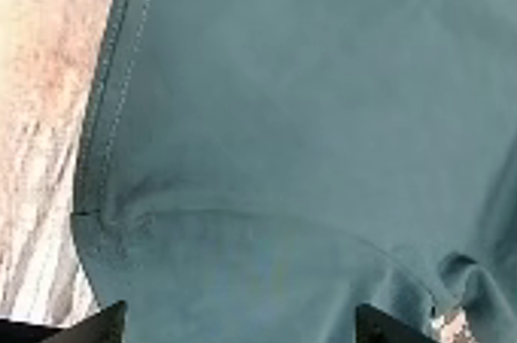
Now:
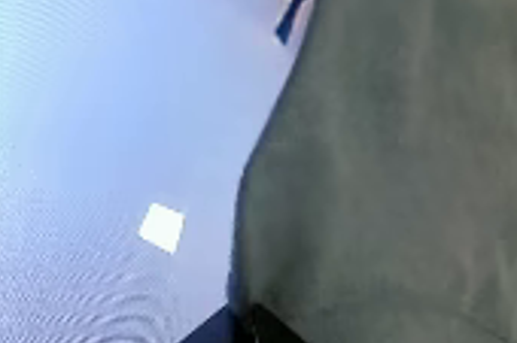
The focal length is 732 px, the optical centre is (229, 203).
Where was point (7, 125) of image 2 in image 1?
out of view
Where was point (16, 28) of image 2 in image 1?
out of view
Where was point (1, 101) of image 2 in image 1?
out of view
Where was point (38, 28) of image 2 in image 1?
out of view
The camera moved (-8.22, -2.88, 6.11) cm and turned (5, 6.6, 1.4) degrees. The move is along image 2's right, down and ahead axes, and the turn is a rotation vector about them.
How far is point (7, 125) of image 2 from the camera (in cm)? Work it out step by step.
Match in image 1: out of view, so can't triangulate
Depth: about 13.7 cm
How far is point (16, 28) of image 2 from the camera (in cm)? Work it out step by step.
Match in image 1: out of view, so can't triangulate
Depth: about 13.2 cm
